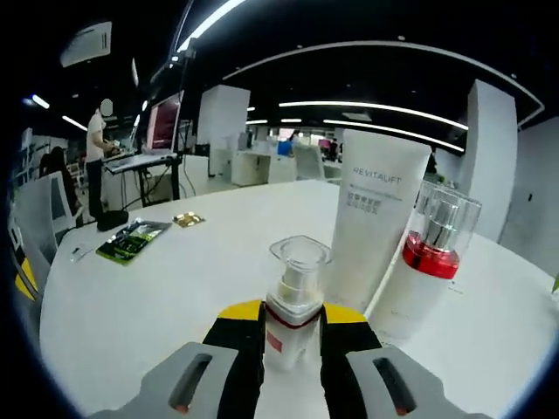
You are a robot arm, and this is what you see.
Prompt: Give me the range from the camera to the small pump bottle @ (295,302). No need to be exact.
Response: ~89 mm

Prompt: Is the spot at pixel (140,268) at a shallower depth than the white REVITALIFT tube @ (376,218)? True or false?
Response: False

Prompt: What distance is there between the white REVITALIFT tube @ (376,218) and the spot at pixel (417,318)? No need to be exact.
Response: ~74 mm

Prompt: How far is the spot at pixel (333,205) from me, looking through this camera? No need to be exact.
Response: ~600 mm

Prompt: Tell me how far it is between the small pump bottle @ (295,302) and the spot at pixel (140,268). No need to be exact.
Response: ~259 mm

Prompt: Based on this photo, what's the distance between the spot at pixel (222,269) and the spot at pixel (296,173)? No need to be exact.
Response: ~1901 mm

